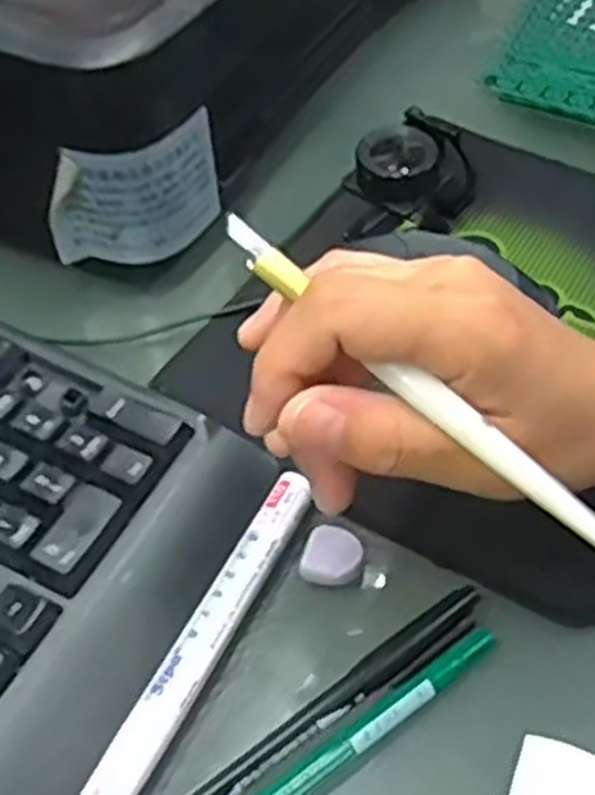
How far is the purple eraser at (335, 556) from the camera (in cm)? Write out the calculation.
Edge pixels: (300, 558), (364, 557)
Physical size ≈ 2.3 cm
Apparent size = sqrt((364 - 300)^2 + (558 - 557)^2) = 64 px
Focal length ≈ 910 px
Depth = focal length * physical size / apparent size = 910 * 2.3 / 64 = 32.7 cm
